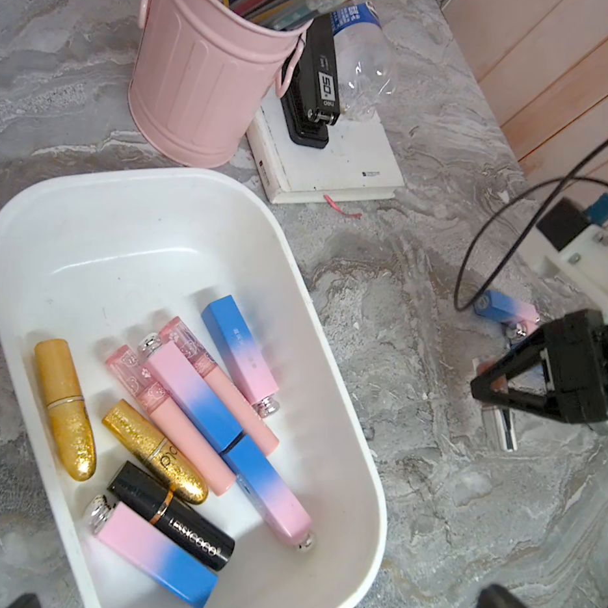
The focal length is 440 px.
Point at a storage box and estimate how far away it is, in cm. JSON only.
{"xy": [121, 182], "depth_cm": 23.4}
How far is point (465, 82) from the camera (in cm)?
55.9
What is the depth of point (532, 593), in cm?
37.9
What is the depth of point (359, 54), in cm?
34.8
